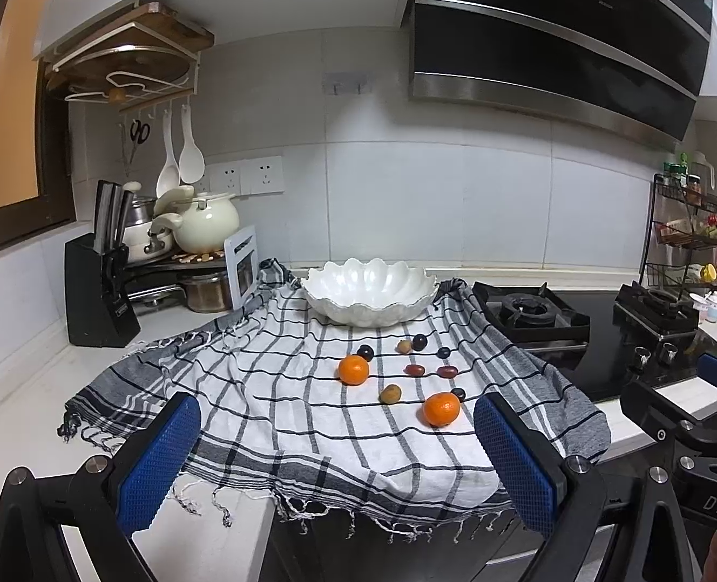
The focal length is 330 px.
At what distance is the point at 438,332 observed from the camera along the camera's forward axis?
610mm

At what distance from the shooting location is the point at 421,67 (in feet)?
1.831

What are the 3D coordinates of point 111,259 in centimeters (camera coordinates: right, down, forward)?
(-44.5, -6.0, 47.8)

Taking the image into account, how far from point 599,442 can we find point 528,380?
15.3 centimetres

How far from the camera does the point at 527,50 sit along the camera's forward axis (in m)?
0.509

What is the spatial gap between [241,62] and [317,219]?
465mm

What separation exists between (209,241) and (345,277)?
325 mm

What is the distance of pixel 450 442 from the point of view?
35.6cm

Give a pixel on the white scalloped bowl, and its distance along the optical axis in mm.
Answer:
(368, 288), 787 mm

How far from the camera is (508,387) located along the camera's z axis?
1.423 feet

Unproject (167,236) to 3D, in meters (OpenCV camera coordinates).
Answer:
(-0.447, -0.132, 0.683)

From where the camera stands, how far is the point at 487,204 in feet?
2.566

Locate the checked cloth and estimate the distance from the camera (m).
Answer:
(286, 418), 0.399 m

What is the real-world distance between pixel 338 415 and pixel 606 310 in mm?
727

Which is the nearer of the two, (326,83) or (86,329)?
(86,329)

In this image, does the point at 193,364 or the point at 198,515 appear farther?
the point at 193,364

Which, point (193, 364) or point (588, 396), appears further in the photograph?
point (193, 364)

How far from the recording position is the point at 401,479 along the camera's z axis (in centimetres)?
31.1

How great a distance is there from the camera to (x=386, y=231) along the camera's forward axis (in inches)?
32.09
